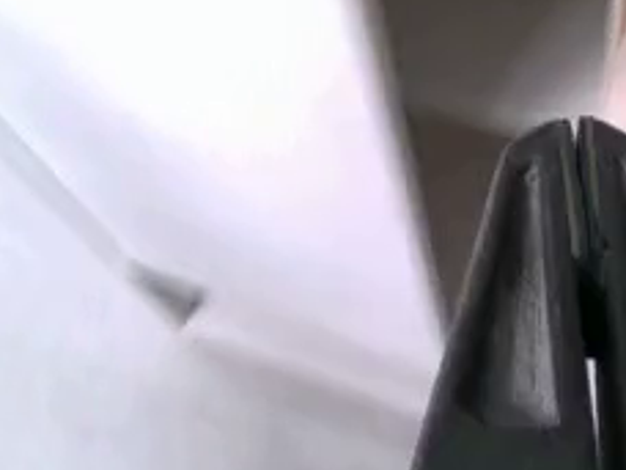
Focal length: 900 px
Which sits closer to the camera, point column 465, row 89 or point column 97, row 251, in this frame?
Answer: Point column 465, row 89.
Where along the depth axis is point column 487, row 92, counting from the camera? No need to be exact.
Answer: Around 43 centimeters.
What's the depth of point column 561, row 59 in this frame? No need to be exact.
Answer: Around 42 centimeters.
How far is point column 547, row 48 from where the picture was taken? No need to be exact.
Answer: Around 43 centimeters.
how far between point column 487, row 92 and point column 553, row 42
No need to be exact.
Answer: Around 4 centimeters.
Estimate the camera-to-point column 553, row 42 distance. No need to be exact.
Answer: Around 43 centimeters.
